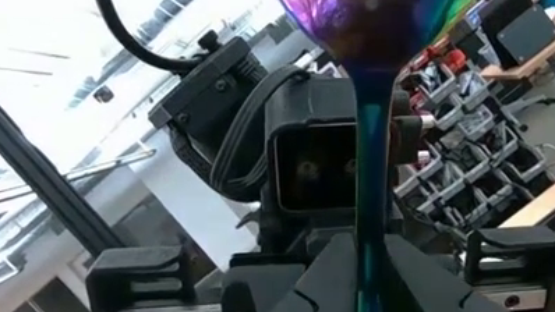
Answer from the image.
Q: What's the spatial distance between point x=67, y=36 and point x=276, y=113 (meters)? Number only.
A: 4.15
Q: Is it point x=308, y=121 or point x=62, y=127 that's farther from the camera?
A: point x=62, y=127
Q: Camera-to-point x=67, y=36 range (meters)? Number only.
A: 3.85
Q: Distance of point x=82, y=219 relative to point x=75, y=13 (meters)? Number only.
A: 3.53
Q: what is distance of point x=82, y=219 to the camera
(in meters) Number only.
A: 0.67
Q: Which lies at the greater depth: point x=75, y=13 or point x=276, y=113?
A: point x=75, y=13
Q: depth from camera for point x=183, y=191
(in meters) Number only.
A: 4.87
